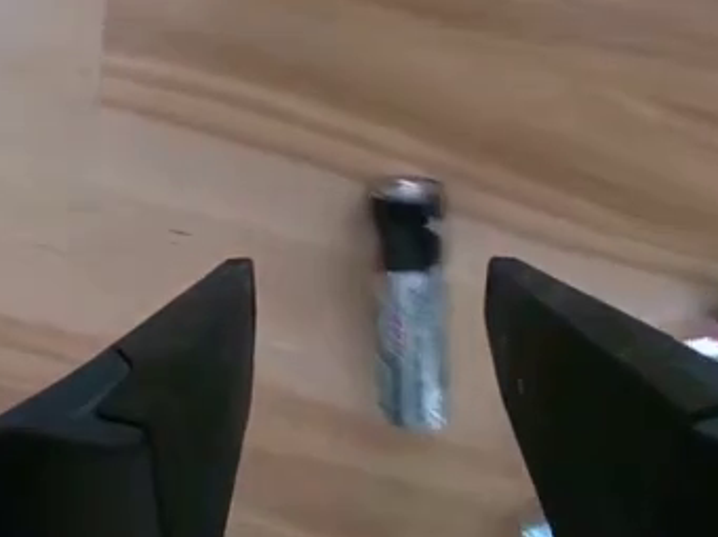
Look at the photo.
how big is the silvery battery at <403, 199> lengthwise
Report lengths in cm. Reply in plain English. Somewhere around 5 centimetres.
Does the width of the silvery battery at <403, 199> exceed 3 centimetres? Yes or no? no
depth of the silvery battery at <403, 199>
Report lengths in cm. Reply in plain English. Approximately 13 centimetres.
